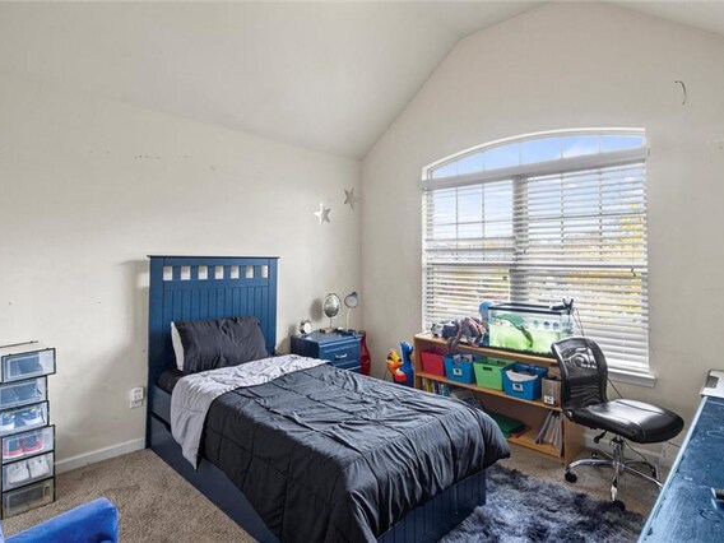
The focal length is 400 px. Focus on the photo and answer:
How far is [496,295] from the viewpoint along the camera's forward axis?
3545mm

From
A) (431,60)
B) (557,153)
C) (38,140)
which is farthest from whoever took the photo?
(431,60)

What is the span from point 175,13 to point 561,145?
9.37 ft

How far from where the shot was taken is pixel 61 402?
2623 millimetres

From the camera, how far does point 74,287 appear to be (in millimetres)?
2686

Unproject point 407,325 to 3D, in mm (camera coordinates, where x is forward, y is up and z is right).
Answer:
(4114, -550, 458)

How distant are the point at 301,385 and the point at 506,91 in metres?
2.85

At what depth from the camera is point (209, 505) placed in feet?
7.50

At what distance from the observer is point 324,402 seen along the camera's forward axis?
7.56 feet

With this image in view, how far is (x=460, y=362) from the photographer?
3.28 m

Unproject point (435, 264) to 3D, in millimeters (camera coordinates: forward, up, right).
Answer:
(3979, 69, 718)

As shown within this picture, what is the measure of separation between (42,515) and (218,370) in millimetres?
1176

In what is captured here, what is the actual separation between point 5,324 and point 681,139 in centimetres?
437

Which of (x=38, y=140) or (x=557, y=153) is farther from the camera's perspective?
(x=557, y=153)

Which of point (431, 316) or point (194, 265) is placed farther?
point (431, 316)

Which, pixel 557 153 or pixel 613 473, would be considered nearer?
pixel 613 473

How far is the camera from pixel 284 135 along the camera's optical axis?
3.78m

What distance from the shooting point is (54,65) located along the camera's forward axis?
2479 millimetres

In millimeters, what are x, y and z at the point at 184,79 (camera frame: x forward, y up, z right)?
(2895, 1386, -1285)

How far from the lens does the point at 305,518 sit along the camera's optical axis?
63.7 inches

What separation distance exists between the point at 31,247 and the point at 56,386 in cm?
91

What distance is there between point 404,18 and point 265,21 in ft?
3.68

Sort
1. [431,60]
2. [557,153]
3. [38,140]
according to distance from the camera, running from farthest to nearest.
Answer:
1. [431,60]
2. [557,153]
3. [38,140]
